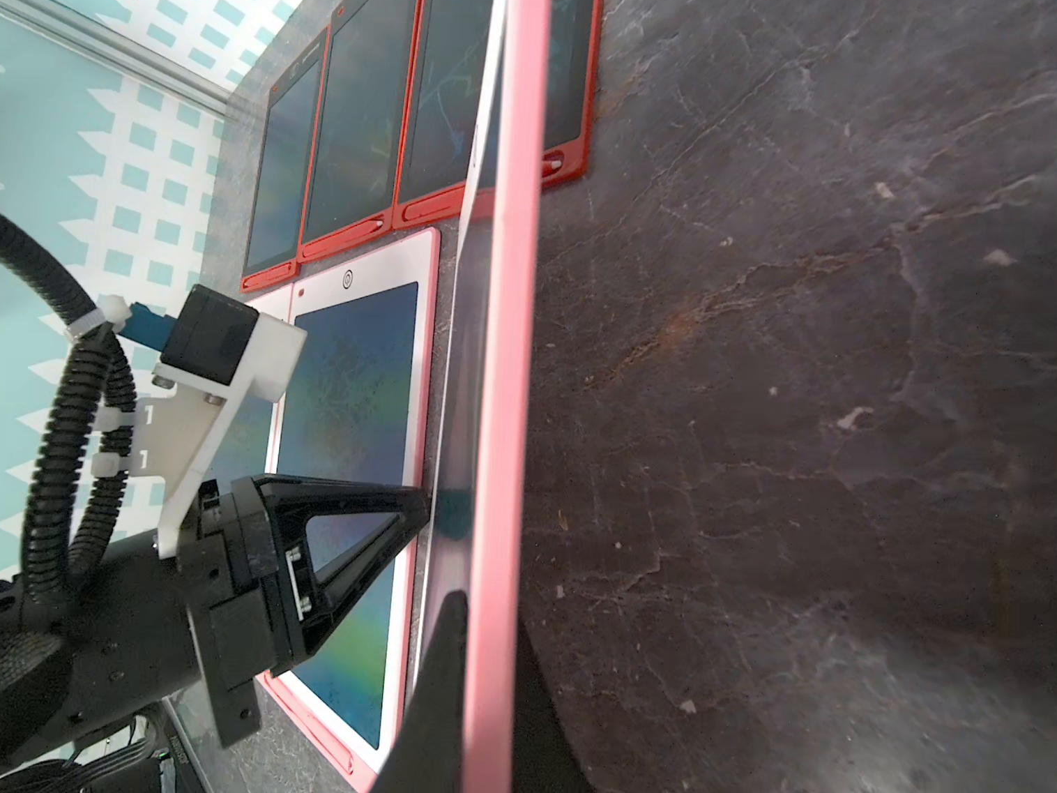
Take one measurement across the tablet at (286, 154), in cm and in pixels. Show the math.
True size ~ 22.6 cm
Edge pixels: (268, 286), (300, 55)
Apparent size = sqrt((300 - 268)**2 + (286 - 55)**2) = 233 px
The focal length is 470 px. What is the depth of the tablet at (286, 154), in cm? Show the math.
Depth = focal length * true size / apparent size = 470 * 22.6 / 233 = 45.6 cm
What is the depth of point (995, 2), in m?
0.12
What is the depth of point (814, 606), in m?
0.13
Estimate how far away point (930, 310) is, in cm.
11.9
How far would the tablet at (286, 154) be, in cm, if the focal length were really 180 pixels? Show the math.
Depth = focal length * true size / apparent size = 180 * 22.6 / 233 = 17.5 cm
